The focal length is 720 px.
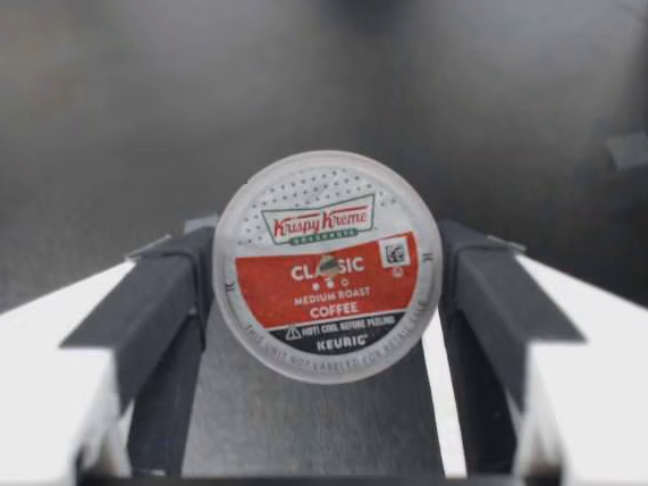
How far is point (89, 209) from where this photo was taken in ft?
1.184

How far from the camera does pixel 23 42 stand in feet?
1.505

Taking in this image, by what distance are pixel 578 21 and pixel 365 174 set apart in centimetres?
29.3

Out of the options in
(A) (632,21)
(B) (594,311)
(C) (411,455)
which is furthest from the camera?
(A) (632,21)

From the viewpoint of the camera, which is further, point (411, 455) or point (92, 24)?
point (92, 24)

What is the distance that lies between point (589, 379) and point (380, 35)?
1.133ft

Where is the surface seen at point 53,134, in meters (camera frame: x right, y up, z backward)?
(-0.150, 0.060, -0.401)

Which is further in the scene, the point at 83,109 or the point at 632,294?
the point at 83,109

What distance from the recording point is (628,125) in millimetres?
322

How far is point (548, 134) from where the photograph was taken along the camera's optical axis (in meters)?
0.327

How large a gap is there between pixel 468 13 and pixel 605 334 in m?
0.340

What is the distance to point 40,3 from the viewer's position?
1.576 ft

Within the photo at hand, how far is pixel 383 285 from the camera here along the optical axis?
0.117 metres

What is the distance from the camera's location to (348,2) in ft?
1.340

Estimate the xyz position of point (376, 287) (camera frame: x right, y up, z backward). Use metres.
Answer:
(0.008, -0.007, -0.117)

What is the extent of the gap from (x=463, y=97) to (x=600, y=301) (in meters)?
0.282

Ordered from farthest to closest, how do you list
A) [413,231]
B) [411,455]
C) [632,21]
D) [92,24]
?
[92,24] > [632,21] > [411,455] > [413,231]

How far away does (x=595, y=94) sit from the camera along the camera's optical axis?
0.335 metres

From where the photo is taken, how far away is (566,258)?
0.290m

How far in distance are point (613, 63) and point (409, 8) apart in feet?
0.369

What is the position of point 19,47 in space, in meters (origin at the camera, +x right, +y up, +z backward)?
(-0.193, 0.124, -0.457)

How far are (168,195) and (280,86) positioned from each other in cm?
8.4
